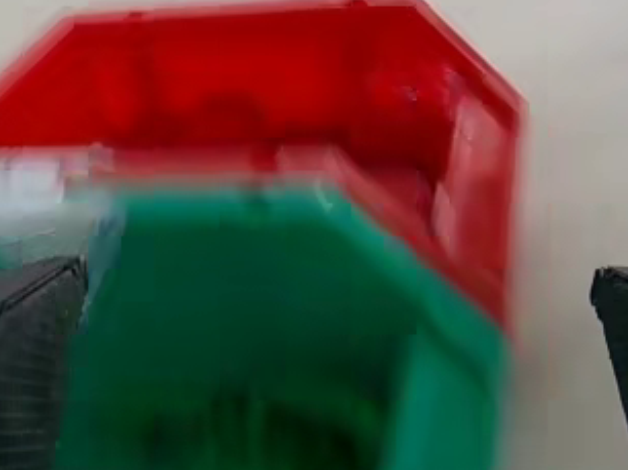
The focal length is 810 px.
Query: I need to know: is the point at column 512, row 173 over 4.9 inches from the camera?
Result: yep
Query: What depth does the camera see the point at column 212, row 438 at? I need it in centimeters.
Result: It's about 21.3 centimeters away.
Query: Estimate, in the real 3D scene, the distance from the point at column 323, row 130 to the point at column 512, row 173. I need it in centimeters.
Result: About 8.5 centimeters.
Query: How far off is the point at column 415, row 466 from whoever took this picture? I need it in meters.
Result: Somewhere near 0.160 meters.
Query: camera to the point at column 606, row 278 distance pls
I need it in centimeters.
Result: It's roughly 10.0 centimeters from the lens.
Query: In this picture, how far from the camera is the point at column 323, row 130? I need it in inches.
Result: Around 12.2 inches.
